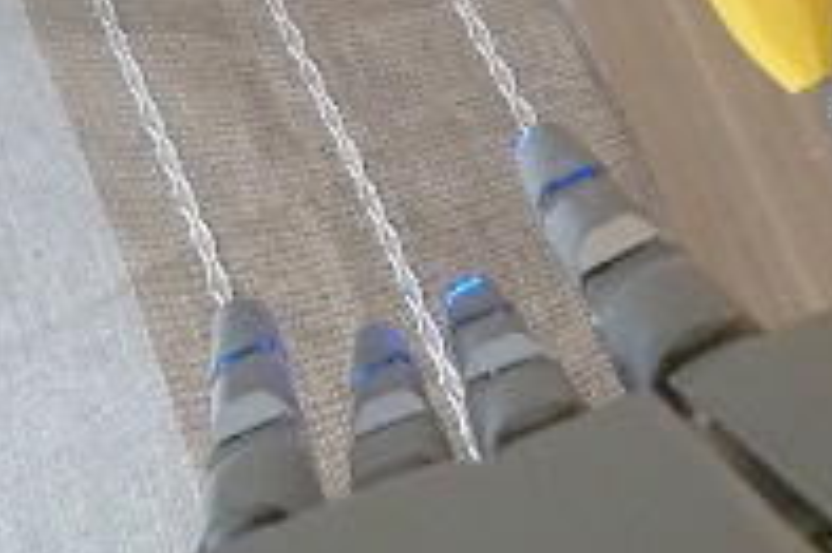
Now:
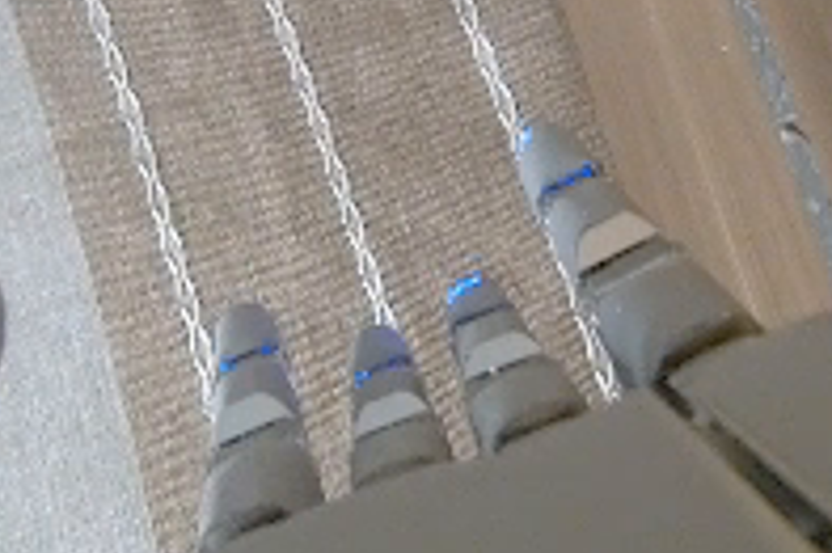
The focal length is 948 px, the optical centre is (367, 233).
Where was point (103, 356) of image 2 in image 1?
[191, 488]
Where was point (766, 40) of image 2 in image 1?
out of view
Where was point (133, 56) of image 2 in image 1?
[201, 186]
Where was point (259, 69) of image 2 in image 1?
[326, 190]
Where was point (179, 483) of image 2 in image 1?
out of view
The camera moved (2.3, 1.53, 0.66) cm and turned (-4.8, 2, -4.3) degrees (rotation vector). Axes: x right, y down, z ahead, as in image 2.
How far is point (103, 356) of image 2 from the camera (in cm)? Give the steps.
Match in image 1: (191, 488)
Lens distortion: small, but non-square pixels can throw off triangulation
Estimated depth ≈ 54.7 cm
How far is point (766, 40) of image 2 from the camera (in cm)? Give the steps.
Match in image 1: out of view, so can't triangulate
Estimated depth ≈ 27.4 cm
